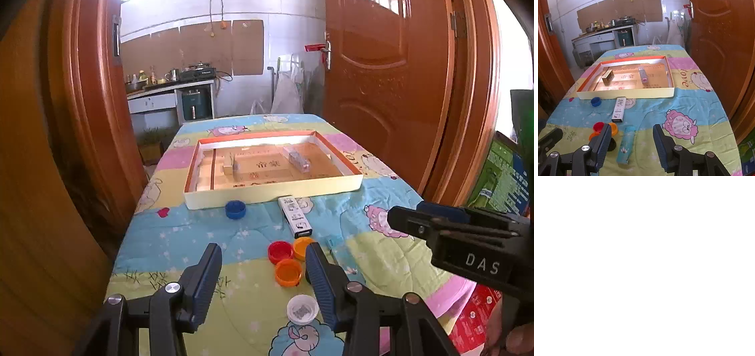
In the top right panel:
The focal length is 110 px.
the small gold box at [607, 77] depth: 39.1 centimeters
the shallow cardboard tray at [626, 95] depth estimate: 30.1 centimeters
the pastel cartoon cloth at [680, 100] camera depth: 28.5 centimeters
depth order point [615, 114] vs the teal box at [626, 145] - farther: point [615, 114]
more distant of point [601, 50] / the white printed box at [619, 109]: point [601, 50]
point [664, 6] camera range: 169.7 centimeters
